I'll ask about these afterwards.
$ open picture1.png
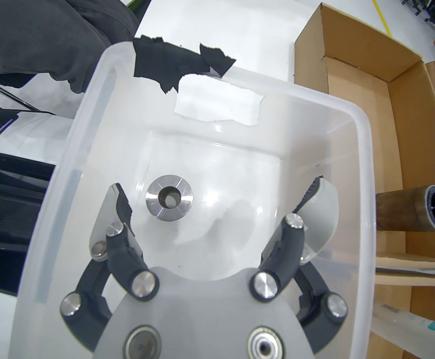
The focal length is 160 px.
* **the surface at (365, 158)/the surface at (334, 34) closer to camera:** The surface at (365, 158)
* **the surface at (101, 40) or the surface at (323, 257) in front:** The surface at (323, 257)
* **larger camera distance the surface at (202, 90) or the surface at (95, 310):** The surface at (202, 90)
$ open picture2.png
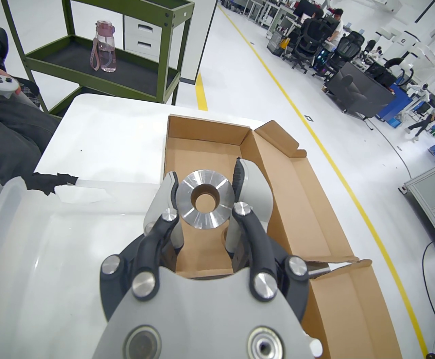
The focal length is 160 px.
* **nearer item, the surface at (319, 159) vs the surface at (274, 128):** The surface at (274, 128)
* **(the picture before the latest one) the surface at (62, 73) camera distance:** 31.8 cm
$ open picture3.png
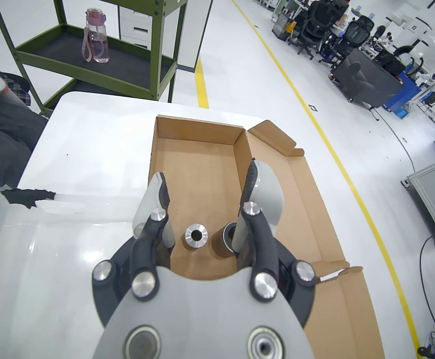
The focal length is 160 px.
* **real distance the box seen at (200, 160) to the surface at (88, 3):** 339.3 cm
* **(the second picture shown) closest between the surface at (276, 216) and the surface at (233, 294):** The surface at (233, 294)
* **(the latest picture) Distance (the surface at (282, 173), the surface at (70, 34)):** 129.2 cm
